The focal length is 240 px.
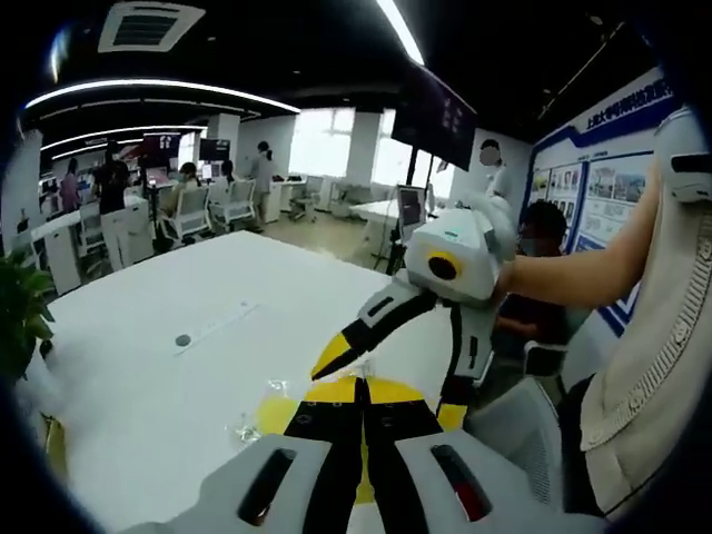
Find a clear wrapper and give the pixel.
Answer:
(247, 428)

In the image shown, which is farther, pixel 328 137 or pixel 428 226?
pixel 328 137

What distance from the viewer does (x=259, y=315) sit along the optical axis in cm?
57.0

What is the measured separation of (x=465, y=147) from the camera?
1009mm

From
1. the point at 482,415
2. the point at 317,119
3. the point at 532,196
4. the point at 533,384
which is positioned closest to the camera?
the point at 533,384

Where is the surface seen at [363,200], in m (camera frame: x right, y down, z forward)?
(0.063, -1.432, 4.985)

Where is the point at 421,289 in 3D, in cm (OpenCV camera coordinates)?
(5.3, 2.0, 20.3)

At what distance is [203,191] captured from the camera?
2.17 m

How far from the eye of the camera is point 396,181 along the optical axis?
4.74m

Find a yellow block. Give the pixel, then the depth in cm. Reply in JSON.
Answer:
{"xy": [276, 414], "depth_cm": 29.2}

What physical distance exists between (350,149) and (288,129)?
1.87m

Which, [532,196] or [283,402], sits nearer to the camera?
[283,402]

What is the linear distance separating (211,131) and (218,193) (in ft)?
13.89

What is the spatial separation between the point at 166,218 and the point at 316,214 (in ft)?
11.56

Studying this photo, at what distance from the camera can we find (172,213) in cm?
193.5

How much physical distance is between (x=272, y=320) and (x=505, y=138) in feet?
15.97

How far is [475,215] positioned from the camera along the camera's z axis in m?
0.17

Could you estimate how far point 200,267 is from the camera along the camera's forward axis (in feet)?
2.43

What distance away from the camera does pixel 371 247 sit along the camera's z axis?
3.57 metres
